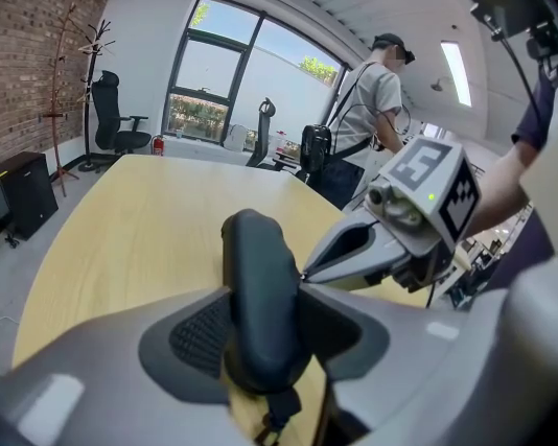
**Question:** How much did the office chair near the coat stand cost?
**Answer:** Can't tell from the photo.

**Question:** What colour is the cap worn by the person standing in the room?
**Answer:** The cap is black.

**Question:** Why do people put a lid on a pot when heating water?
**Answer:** A lid keeps the heat in, so the water boils faster.

**Question:** what depth is point x=365, y=208 at
I need it in millimetres.
**Answer:** 181 mm

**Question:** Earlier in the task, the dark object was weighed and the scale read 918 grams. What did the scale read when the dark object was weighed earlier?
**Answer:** The scale read 918 grams.

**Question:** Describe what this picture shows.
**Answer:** Two grippers are holding a dark, elongated object above a light wooden table in an office, with a person standing near the window.

